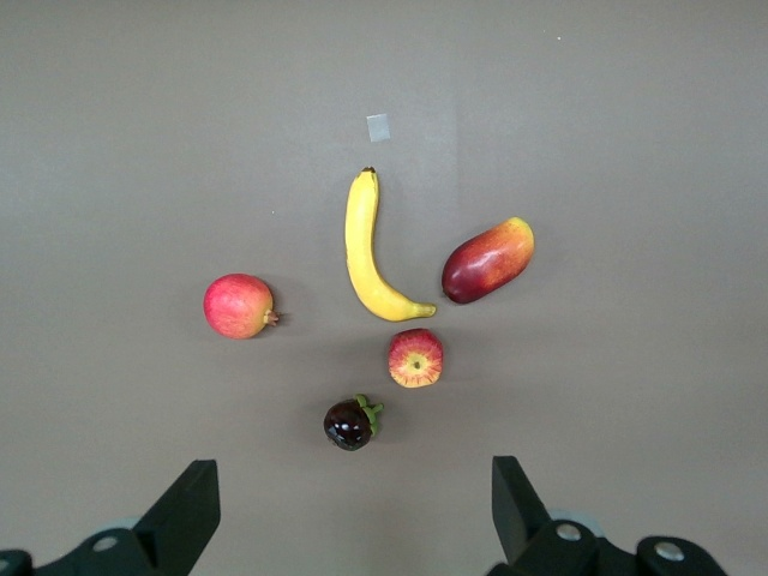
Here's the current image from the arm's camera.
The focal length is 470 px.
Lining my fingers up with the mangosteen takes a sideways move of 3.4 cm to the left.
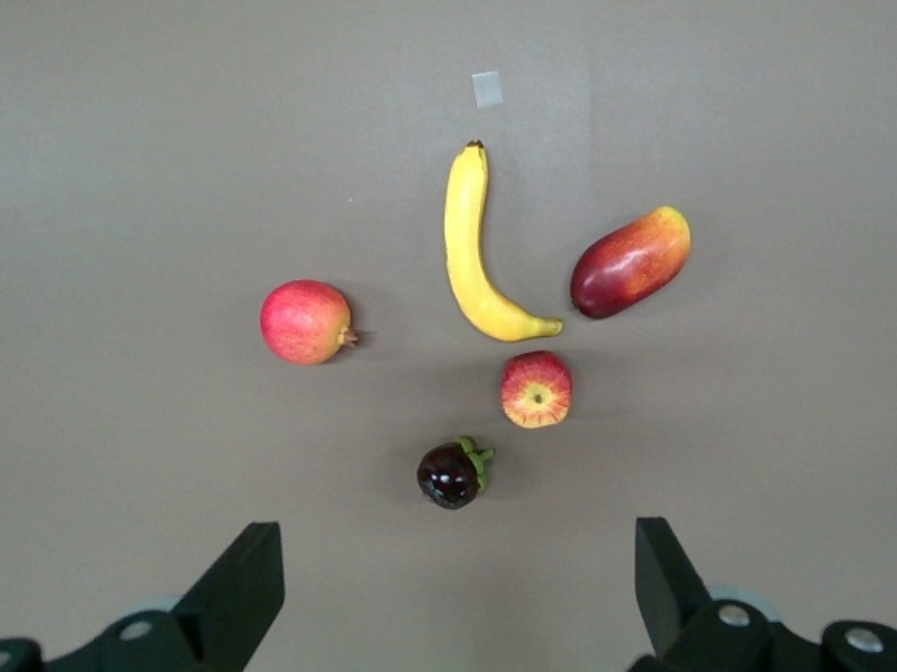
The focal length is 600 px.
Lining my fingers up with the mangosteen takes a sideways move of 3.5 cm to the left.
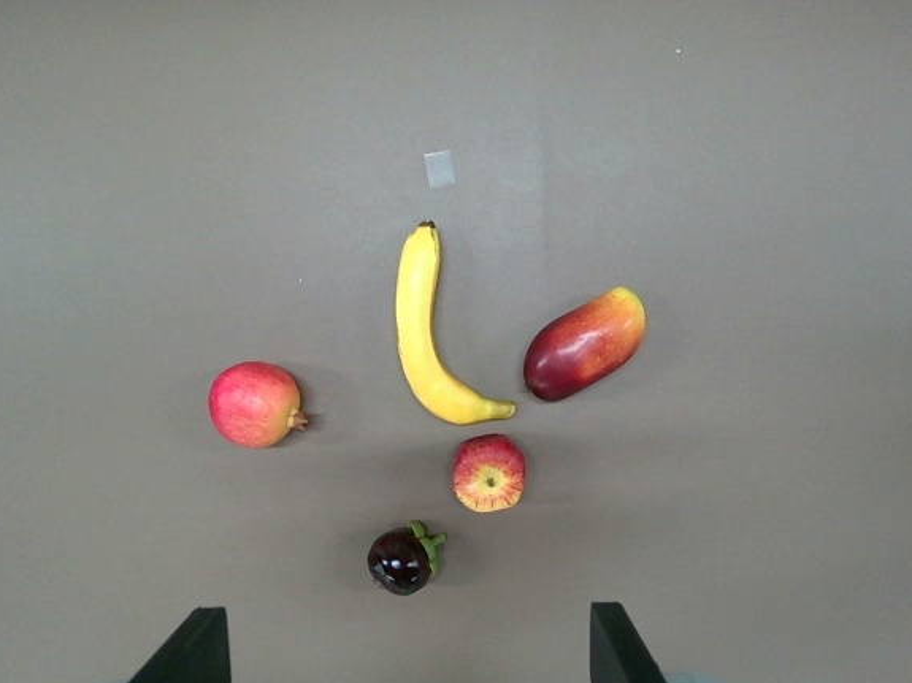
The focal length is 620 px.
Lining my fingers up with the mangosteen takes a sideways move of 3.4 cm to the left.
